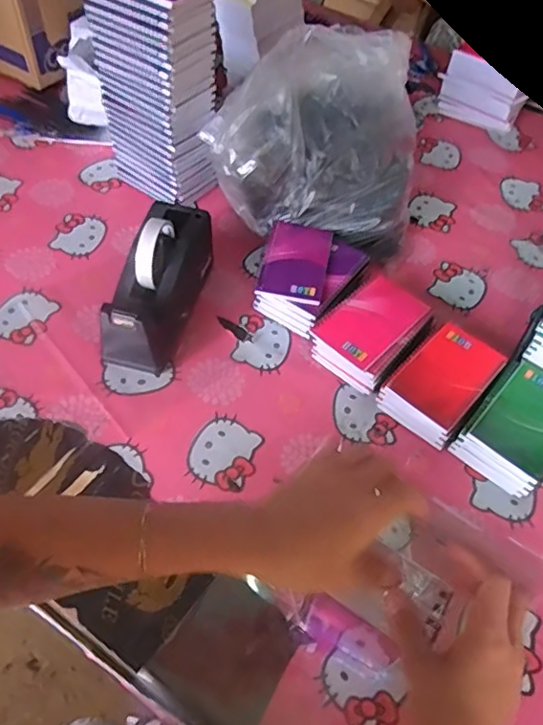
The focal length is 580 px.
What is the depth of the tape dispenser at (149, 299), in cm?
69.2
